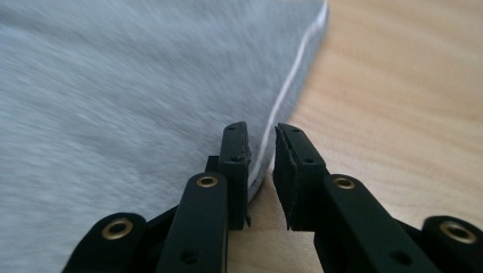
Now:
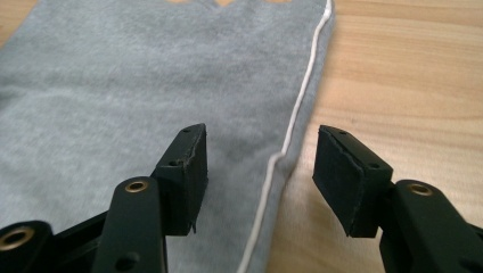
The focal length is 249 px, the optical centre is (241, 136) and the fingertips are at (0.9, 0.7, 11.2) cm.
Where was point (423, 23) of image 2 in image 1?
[419, 26]
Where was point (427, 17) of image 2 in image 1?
[424, 22]
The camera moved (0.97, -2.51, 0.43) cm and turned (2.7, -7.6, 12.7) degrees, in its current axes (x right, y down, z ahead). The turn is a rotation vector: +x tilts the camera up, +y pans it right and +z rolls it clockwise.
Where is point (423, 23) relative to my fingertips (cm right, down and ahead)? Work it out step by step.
In image 1: (419, 26)
Lens distortion: small
Corrected for the turn = (419, 26) rotated by (-2.7, 7.6, -12.7) degrees = (438, -14)
Shift in y = -14 − 23 = -37 px
Pixels from centre = -14 − 136 = -150 px
Depth = (focal length × move down − pixels from centre × move ahead) / shift = (249 × (-2.51) − (-150) × 0.43) / (-37) = (-624.99 − (-64.5)) / (-37) = -560.49 / (-37) = 15.1 cm
Right of the camera ≈ 11.2 cm
Down from the camera ≈ -7.0 cm
From the fingertips = (right, down, depth) − fingertips = (11.2, -7.0, 15.1) − (0.9, 0.7, 11.2) = (10.3, -7.7, 3.9) cm
Between the fingers? no
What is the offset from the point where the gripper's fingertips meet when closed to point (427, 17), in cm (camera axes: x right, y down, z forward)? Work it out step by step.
In image 1: (424, 22)
Lens distortion: small
Corrected for the turn = (424, 22) rotated by (-2.7, 7.6, -12.7) degrees = (442, -19)
Shift in y = -19 − 17 = -36 px
Pixels from centre = -19 − 136 = -155 px
Depth = (focal length × move down − pixels from centre × move ahead) / shift = (249 × (-2.51) − (-155) × 0.43) / (-36) = (-624.99 − (-66.65)) / (-36) = -558.34 / (-36) = 15.5 cm
Right of the camera ≈ 11.8 cm
Down from the camera ≈ -7.5 cm
From the fingertips = (right, down, depth) − fingertips = (11.8, -7.5, 15.5) − (0.9, 0.7, 11.2) = (10.9, -8.2, 4.3) cm
Between the fingers? no
